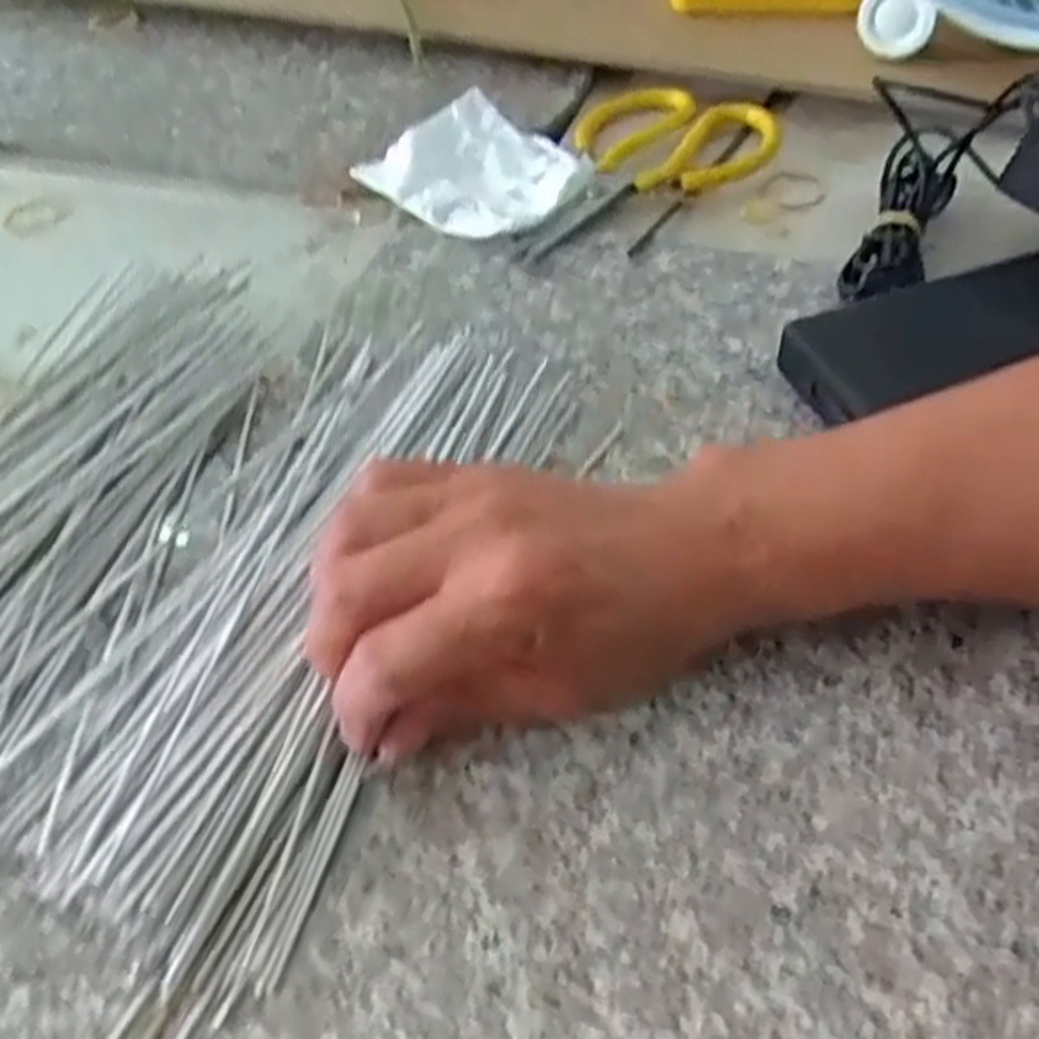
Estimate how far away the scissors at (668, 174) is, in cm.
54.5
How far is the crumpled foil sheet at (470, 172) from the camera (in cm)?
54.8
